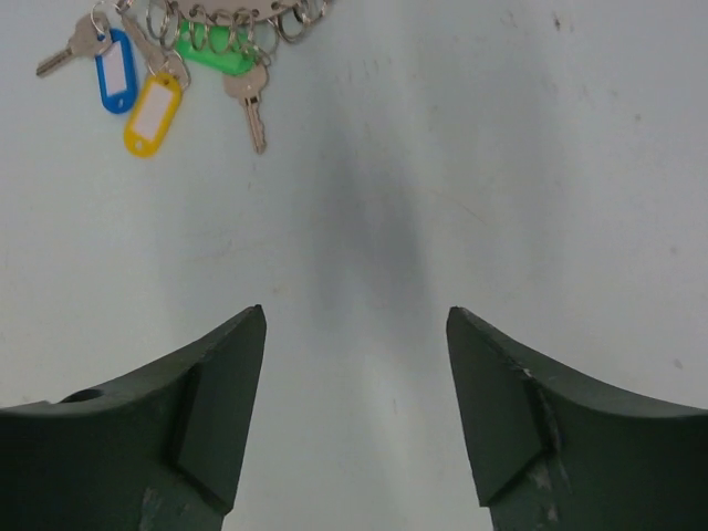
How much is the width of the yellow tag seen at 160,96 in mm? Around 22 millimetres, I'd say.
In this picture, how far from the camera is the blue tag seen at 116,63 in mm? Close to 255 millimetres.
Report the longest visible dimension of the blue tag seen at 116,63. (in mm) 51 millimetres or so.
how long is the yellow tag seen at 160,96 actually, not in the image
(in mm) Around 51 millimetres, longest side.
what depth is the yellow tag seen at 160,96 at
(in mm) I'd estimate 252 millimetres.
